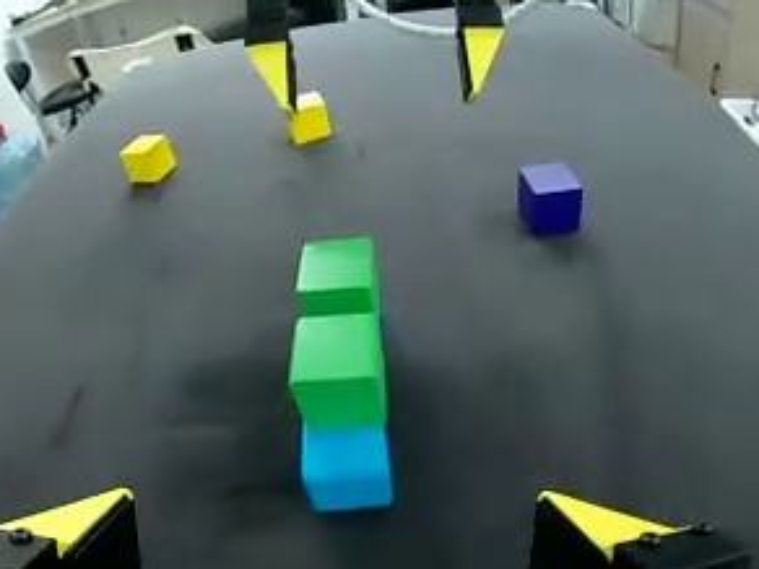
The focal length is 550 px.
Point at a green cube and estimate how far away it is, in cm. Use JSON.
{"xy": [339, 378], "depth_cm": 18.3}
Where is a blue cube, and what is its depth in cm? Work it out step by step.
Position in the image: (344, 458)
Edge pixels: (302, 468), (388, 468)
Size in pixels = 388 - 302 = 86 px
Actual size ≈ 3.1 cm
Distance = focal length * actual size / size in pixels = 550 * 3.1 / 86 = 19.8 cm
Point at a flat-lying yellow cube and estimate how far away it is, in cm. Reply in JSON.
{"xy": [146, 157], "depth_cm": 42.2}
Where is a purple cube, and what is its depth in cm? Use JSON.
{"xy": [552, 196], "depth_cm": 28.6}
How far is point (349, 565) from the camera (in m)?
0.190
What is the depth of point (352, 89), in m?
0.507
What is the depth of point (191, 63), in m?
0.690
